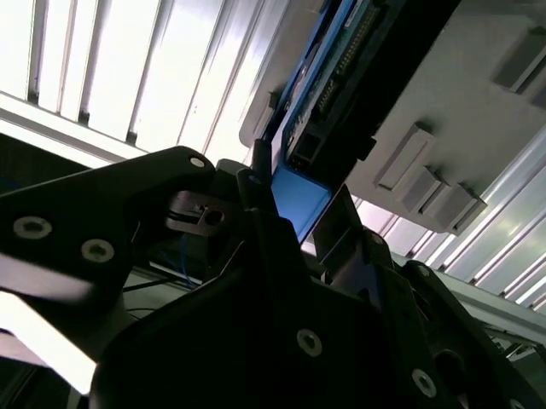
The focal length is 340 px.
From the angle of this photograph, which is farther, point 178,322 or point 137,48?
point 137,48

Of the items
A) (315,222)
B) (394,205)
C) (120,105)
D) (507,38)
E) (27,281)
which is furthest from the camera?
(394,205)

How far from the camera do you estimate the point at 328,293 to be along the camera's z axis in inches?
3.40

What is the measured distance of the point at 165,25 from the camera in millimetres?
236

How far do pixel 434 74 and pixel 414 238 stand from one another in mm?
150

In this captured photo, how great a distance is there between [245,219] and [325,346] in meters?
0.043

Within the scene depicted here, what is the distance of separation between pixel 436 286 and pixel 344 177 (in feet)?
0.154

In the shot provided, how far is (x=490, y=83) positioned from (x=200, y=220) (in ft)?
0.797

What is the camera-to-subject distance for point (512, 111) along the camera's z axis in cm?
25.1

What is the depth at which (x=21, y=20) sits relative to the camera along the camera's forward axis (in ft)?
0.777

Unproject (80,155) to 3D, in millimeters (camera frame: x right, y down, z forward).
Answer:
(-164, -41, 287)

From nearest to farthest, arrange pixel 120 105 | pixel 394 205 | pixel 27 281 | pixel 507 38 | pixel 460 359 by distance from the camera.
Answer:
pixel 27 281, pixel 460 359, pixel 507 38, pixel 120 105, pixel 394 205

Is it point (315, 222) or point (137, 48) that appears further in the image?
point (137, 48)

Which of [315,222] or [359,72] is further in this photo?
[315,222]

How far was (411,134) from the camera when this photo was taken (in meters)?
0.255

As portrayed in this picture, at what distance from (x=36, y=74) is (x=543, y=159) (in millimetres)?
411

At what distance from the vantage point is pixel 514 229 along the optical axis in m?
0.310

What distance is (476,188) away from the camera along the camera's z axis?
28.4 centimetres

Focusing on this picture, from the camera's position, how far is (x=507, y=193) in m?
0.291

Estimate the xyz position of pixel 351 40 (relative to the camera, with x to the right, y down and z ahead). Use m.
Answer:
(0.024, -0.050, 0.102)

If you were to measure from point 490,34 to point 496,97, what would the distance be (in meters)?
0.045

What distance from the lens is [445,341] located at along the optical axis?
95mm

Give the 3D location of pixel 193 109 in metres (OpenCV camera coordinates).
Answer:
(-0.062, -0.074, 0.266)
